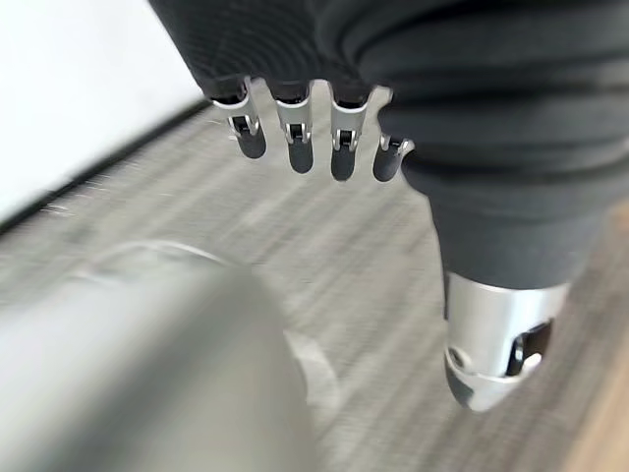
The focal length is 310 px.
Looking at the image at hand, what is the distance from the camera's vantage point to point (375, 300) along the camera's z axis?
681mm

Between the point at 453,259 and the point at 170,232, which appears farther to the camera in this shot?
the point at 170,232

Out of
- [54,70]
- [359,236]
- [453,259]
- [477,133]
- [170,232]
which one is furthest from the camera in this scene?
[359,236]

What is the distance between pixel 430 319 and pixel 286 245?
14.45 inches

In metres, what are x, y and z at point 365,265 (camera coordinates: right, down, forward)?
(0.098, 0.026, 0.695)

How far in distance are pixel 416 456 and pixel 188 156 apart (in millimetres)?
778

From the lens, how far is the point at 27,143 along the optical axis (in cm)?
46.5

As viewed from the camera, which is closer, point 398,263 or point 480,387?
point 480,387

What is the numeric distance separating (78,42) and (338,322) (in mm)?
610

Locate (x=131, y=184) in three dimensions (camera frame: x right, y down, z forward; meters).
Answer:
(-0.381, -0.139, 0.620)

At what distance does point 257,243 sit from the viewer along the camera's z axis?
649 mm

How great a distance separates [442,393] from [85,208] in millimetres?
813

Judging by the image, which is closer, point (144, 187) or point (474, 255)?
point (474, 255)

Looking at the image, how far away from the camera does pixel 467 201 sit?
0.197 ft

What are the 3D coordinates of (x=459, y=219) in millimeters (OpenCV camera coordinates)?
(29, -7, 65)

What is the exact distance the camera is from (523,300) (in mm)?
68

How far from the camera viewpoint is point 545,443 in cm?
70.4

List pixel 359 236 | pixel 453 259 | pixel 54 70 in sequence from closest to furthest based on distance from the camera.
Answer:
pixel 453 259
pixel 54 70
pixel 359 236

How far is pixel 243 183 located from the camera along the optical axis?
67.5cm

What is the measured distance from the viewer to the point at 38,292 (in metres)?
0.532

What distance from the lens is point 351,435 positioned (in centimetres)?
60.1

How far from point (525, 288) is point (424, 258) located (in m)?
0.700

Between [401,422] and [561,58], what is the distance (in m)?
0.708
